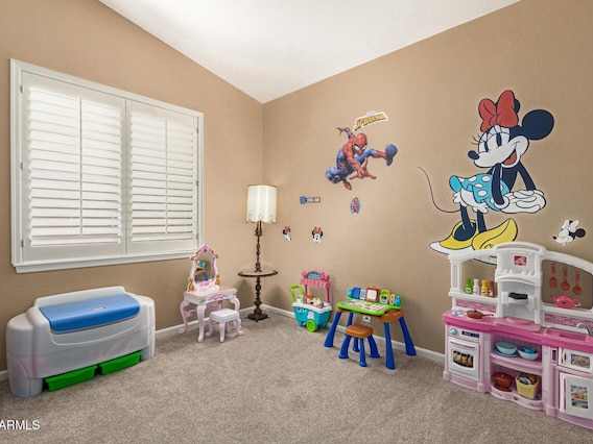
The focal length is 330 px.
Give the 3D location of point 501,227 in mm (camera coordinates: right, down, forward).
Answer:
(1520, 43, 2443)

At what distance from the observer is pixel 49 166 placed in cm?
266

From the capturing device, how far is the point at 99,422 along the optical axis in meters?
1.94

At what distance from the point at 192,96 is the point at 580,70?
3.33 m

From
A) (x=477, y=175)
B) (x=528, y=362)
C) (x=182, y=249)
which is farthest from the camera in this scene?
(x=182, y=249)

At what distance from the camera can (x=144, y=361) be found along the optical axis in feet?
9.16

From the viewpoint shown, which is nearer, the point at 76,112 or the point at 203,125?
the point at 76,112

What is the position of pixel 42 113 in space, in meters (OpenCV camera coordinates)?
(-2.00, -0.86, 2.64)

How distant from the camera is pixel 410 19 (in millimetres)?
2566

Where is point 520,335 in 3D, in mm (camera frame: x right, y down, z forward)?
(1453, 735, 2137)

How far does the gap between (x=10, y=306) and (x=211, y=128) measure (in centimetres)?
241

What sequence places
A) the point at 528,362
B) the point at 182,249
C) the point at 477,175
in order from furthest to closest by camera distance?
the point at 182,249
the point at 477,175
the point at 528,362

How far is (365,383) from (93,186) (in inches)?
108

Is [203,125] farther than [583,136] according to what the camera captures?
Yes

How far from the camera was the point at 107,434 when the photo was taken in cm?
183

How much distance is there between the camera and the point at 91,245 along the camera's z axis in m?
2.89

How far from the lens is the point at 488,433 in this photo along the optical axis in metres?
1.82

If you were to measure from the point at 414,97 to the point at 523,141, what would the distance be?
938 millimetres

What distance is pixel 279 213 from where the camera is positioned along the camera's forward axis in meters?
4.10

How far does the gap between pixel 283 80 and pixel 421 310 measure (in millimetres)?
2768

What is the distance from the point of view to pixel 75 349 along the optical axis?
239cm

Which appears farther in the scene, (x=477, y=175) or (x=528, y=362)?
(x=477, y=175)

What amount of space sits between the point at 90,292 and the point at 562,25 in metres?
4.07
